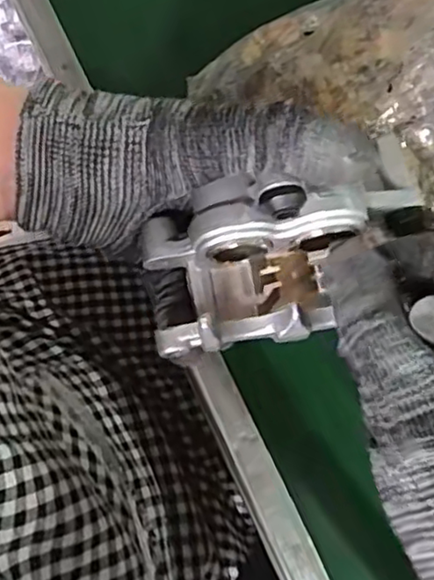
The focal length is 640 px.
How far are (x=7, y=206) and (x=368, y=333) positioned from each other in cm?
13.8

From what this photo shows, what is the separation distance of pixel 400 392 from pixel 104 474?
201mm

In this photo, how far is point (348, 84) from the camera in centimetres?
29.4

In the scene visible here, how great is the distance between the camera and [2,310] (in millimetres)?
435

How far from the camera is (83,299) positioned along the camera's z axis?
0.472 meters

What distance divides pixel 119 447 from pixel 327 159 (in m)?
0.234

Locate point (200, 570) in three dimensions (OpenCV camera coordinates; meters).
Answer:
(-0.011, 0.158, 0.408)

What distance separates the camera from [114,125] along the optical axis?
20.7cm

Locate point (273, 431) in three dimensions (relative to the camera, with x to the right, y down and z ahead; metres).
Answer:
(0.029, 0.071, 0.359)

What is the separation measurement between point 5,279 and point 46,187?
0.822ft

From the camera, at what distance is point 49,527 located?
0.267m

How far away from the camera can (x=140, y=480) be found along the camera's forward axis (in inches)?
15.05

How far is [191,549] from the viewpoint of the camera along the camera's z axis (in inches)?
15.97

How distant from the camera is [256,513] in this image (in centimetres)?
34.2

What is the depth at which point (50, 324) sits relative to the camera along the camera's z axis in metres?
0.440

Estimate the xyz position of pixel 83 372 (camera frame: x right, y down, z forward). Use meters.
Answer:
(-0.083, 0.048, 0.407)

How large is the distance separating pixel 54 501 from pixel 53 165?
0.443 ft

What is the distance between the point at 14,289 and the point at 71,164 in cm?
25.8
